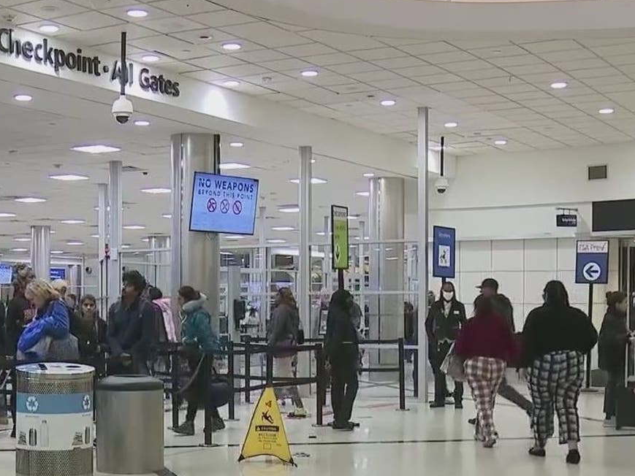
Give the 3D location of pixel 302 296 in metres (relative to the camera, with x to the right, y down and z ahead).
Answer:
(-0.22, 0.84, 15.09)

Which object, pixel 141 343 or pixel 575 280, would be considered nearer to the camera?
pixel 141 343

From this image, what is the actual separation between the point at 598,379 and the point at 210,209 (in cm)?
712

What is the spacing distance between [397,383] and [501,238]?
3.63 meters

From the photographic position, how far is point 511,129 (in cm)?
1640

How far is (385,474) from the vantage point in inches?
326

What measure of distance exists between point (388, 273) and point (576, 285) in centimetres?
317

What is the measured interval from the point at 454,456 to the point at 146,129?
265 inches

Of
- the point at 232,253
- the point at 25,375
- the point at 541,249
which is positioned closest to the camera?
the point at 25,375

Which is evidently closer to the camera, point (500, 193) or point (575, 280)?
point (575, 280)

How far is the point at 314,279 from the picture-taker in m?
18.1

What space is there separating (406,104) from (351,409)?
4.99 m

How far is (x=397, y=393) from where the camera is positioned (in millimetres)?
15457

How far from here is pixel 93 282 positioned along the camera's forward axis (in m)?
35.6

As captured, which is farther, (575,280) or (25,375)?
(575,280)

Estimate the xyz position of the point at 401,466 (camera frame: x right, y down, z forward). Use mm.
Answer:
(681, 1863, 8639)

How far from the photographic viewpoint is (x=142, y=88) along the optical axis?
1192cm

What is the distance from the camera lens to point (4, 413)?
35.6ft

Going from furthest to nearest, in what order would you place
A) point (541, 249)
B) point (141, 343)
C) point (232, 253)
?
point (232, 253) → point (541, 249) → point (141, 343)

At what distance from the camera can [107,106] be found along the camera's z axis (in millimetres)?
12276

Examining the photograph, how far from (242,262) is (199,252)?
1219 centimetres

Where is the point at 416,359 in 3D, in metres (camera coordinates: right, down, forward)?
(1.41, 1.74, 15.19)

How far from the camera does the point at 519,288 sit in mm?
18717
